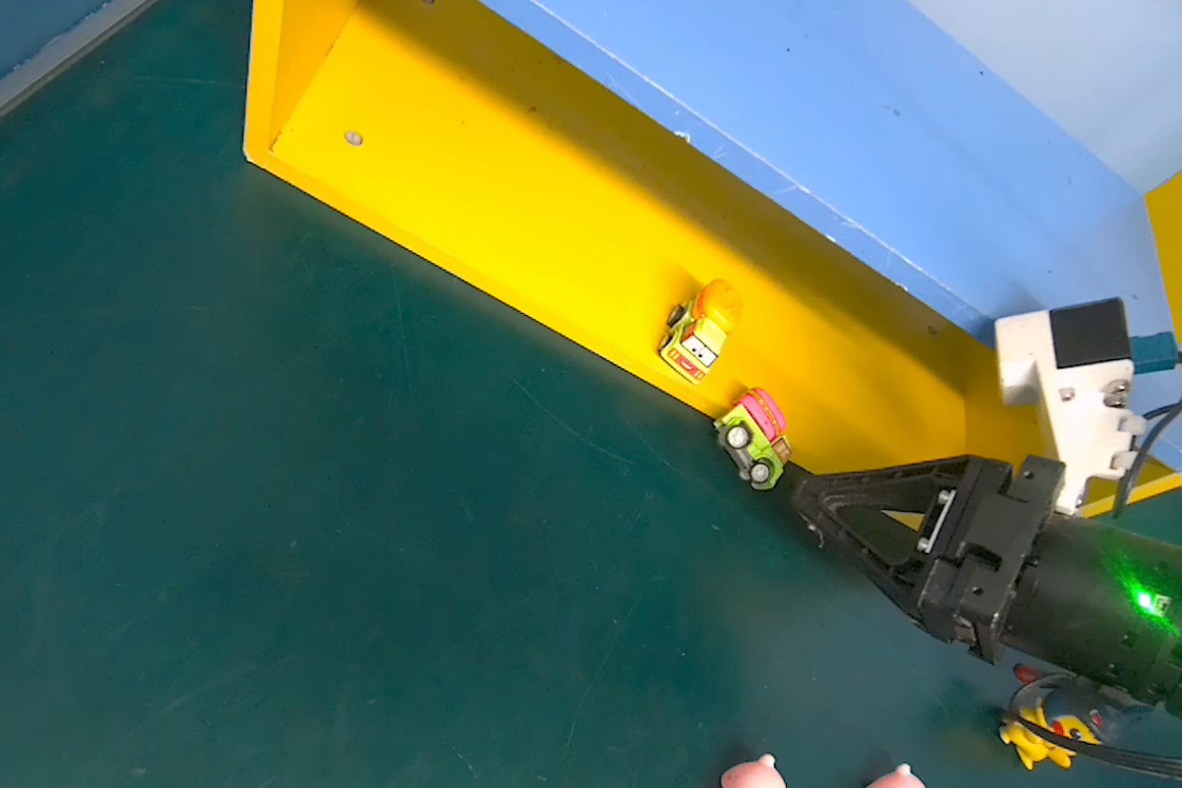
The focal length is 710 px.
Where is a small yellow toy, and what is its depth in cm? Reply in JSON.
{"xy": [712, 313], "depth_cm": 39.0}
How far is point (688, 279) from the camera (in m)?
0.437
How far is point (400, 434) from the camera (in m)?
0.337
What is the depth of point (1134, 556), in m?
0.245
